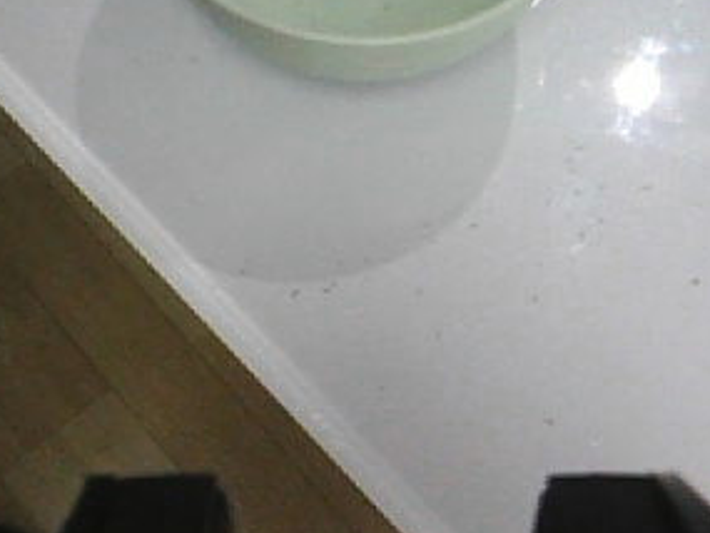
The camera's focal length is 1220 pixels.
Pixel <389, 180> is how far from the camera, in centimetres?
Pixel <389, 180> sits about 37.1 centimetres away.
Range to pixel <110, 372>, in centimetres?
Roughly 115.4 centimetres from the viewpoint.
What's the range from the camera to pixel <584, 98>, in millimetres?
It's roughly 384 millimetres from the lens.
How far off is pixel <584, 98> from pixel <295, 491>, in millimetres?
It's about 784 millimetres.
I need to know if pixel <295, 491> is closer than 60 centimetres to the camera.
no
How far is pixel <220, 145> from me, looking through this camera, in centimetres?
Approximately 37.4 centimetres.
